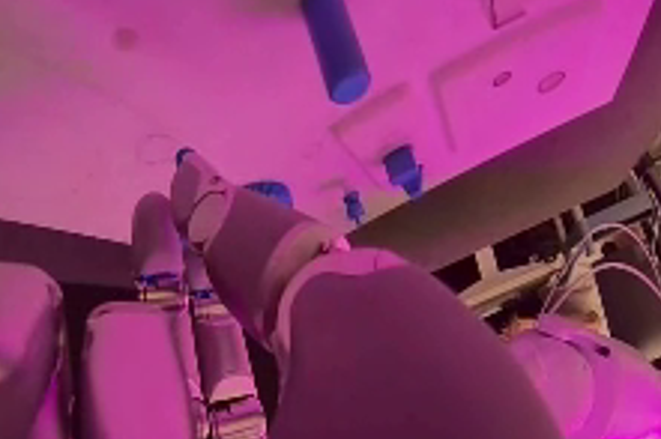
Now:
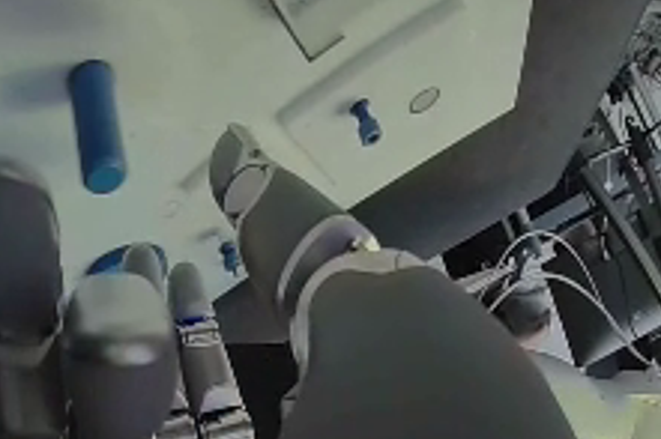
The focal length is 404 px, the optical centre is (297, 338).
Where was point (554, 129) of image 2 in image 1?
[636, 127]
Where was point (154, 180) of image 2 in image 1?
[317, 114]
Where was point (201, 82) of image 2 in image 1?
[393, 28]
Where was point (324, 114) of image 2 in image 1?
[476, 79]
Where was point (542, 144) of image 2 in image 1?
[623, 140]
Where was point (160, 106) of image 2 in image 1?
hidden
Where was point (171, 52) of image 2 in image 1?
out of view
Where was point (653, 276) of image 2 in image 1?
out of view
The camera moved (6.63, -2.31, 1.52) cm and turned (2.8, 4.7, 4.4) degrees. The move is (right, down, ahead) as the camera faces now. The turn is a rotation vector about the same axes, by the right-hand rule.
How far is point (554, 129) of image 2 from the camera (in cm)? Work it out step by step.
In image 1: (636, 127)
Lens distortion: too large to triangulate
Estimated depth: about 38.4 cm
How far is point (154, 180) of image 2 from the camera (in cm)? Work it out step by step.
In image 1: (317, 114)
Lens distortion: too large to triangulate
Estimated depth: about 21.2 cm
